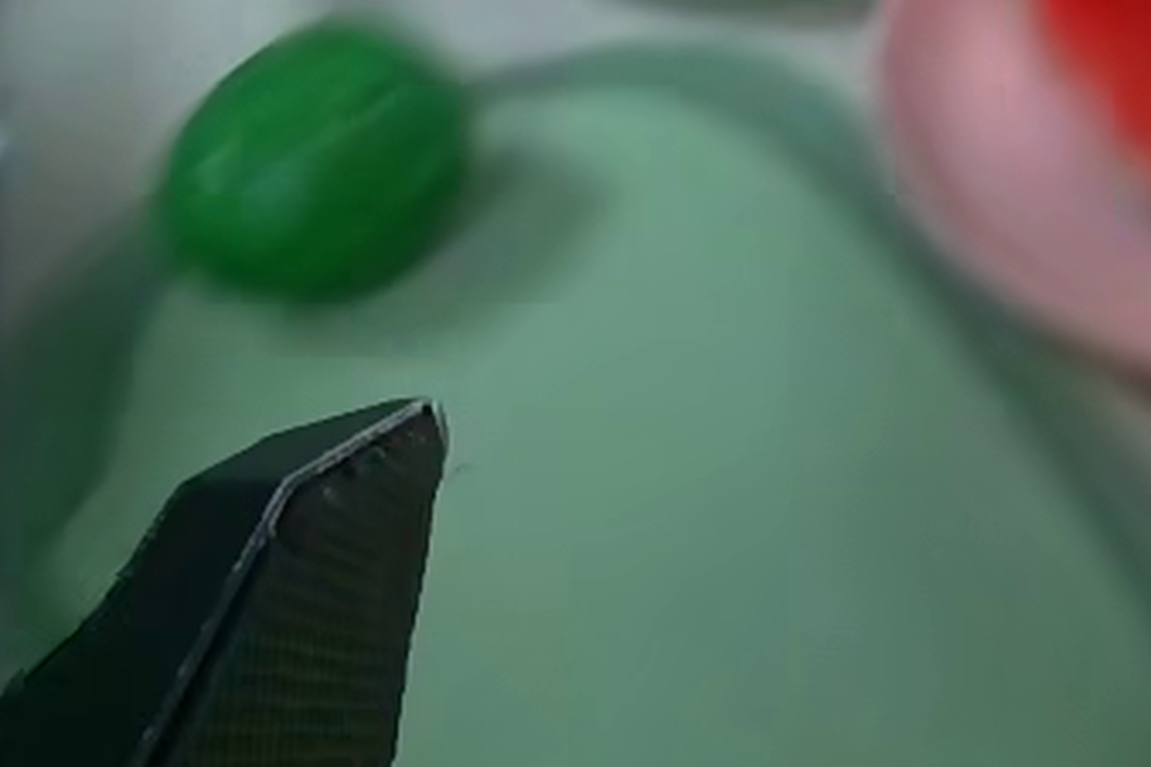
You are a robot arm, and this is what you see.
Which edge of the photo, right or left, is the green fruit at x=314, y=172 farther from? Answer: right
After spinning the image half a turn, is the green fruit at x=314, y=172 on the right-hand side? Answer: yes
